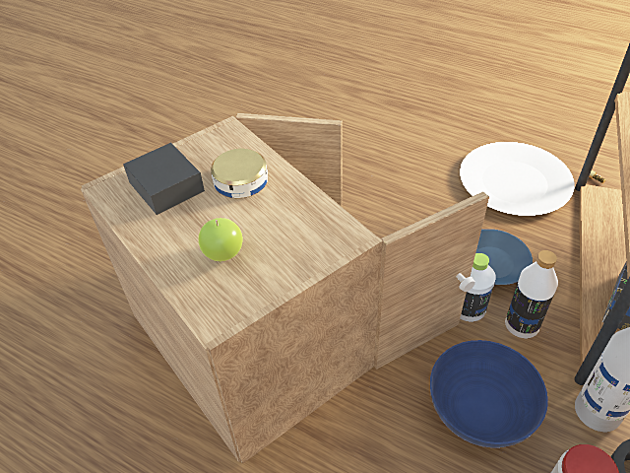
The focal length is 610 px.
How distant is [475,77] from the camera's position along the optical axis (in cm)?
173.2

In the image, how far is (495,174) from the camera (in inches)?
56.71

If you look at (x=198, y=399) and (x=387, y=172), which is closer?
(x=198, y=399)

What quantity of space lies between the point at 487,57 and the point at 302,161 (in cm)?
95.2

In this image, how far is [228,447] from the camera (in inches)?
39.54

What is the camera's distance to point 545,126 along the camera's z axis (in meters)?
1.567

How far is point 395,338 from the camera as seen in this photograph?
1.055 meters

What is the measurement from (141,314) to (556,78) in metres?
1.310

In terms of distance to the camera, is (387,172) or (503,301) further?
(387,172)

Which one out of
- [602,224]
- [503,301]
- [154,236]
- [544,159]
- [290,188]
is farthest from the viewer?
[544,159]

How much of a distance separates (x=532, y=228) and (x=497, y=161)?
0.731 ft

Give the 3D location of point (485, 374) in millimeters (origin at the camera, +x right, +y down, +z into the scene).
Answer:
(300, 243, 1070)

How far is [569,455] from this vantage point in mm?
869

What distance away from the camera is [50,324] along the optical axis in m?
1.189

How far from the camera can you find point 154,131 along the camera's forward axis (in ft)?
5.267

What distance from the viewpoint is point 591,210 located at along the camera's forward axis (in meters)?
1.335

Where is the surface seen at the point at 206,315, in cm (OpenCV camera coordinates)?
(-13.9, 10.1, 77.8)

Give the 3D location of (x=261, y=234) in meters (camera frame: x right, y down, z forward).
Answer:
(-0.077, -0.004, 0.874)

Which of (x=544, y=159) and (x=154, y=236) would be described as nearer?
(x=154, y=236)

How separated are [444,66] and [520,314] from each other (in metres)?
0.932

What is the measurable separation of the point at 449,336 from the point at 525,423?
209mm

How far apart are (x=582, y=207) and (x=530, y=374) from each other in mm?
490

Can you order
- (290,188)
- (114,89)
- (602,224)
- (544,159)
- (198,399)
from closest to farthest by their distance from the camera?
(290,188)
(198,399)
(602,224)
(544,159)
(114,89)
